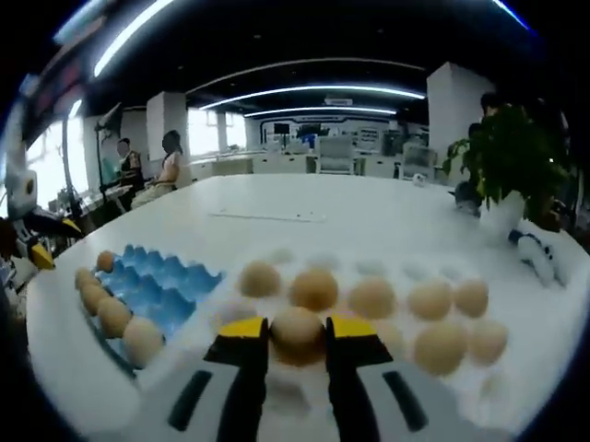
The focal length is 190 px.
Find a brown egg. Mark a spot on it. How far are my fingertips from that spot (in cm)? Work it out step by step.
Where the fingertips would meet: at (313, 306), depth ≈ 12.8 cm
Brown egg: at (314, 287), depth ≈ 14.8 cm
Forward = object depth − fingertip depth = 14.8 − 12.8 = 2.0 cm
Right of the fingertips ≈ 0.2 cm
Down from the fingertips ≈ -0.7 cm
Total distance = √(forward² + right² + down²) = √(2.0² + 0.2² + (-0.7)²) = 2.1 cm
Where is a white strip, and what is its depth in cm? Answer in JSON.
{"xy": [256, 114], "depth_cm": 574.7}
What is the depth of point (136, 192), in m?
1.719
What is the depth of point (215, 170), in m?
2.880
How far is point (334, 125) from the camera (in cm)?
578.7
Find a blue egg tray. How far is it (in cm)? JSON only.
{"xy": [162, 290], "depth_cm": 15.8}
